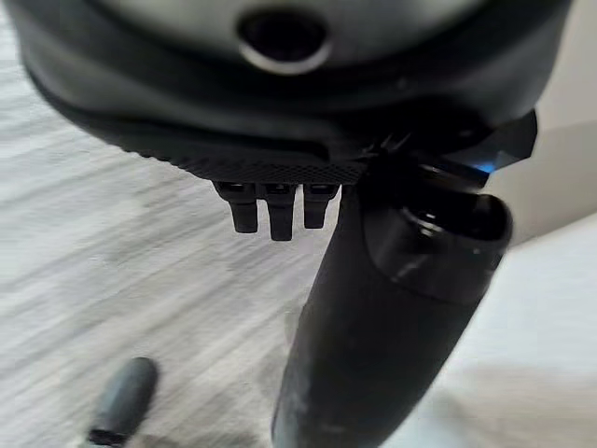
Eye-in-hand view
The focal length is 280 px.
far object the surface at (78, 180) vs the surface at (325, 304)	surface at (78, 180)
farther object (the surface at (394, 371) | the surface at (281, 246))	surface at (281, 246)
the surface at (62, 265) distance to camera (inches)	22.1
estimated depth of the surface at (72, 186) (inches)	24.6
